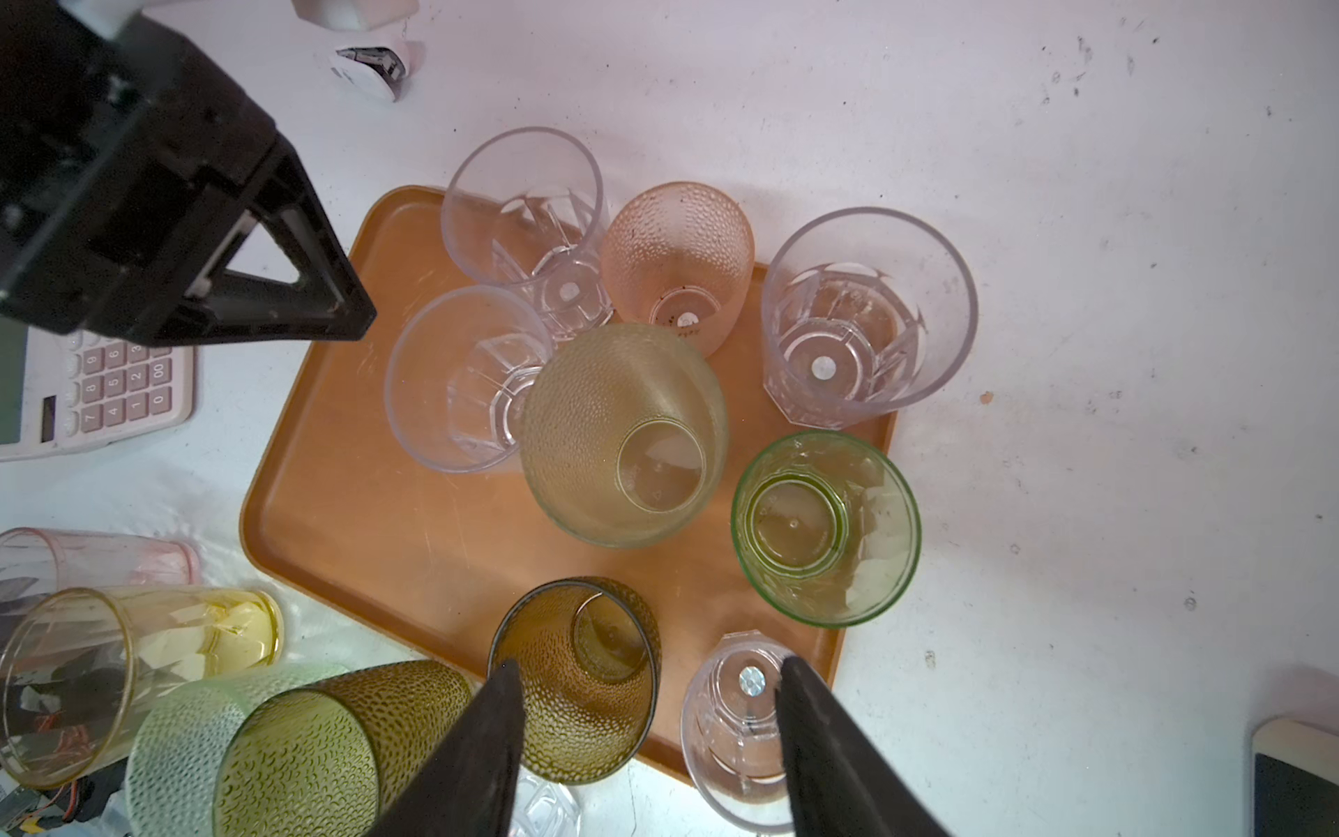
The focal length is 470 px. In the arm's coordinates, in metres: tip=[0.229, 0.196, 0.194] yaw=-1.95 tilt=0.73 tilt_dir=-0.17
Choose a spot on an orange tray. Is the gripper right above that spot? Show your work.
Orange tray: pixel (415, 547)
Going straight down, the gripper lands at: (692, 590)
Gap right in the picture ≈ -0.175 m
Gap up in the picture ≈ 0.023 m
Picture right, in the arm's axes = (cos(yaw), sin(yaw)) = (cos(-1.95), sin(-1.95)) = (-0.370, -0.929)
Picture up, in the arm's axes = (-sin(yaw), cos(yaw)) = (0.929, -0.370)
Move = gap right × picture right + gap up × picture up = -0.175 × (-0.370, -0.929) + 0.023 × (0.929, -0.370) = (0.086, 0.154) m
Target = tip + move = (0.229, 0.196) + (0.086, 0.154) = (0.315, 0.350) m
Distance to move = √(0.086² + 0.154²) = 0.176 m
Lined up (within 0.02 m)? 0.176 ≥ 0.02, so no
